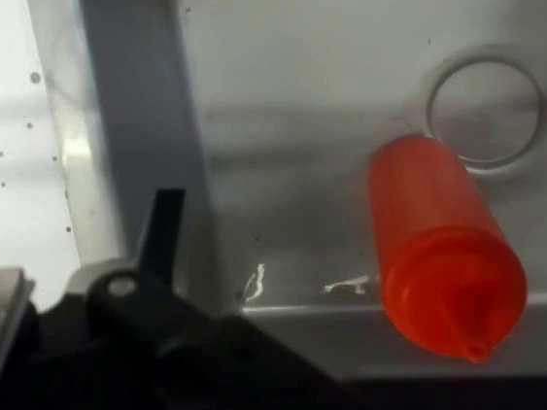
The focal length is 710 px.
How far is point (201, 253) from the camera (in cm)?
26.9
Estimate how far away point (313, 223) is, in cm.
27.5
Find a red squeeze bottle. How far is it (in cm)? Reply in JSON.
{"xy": [452, 270], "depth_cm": 16.7}
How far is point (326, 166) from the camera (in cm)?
26.8
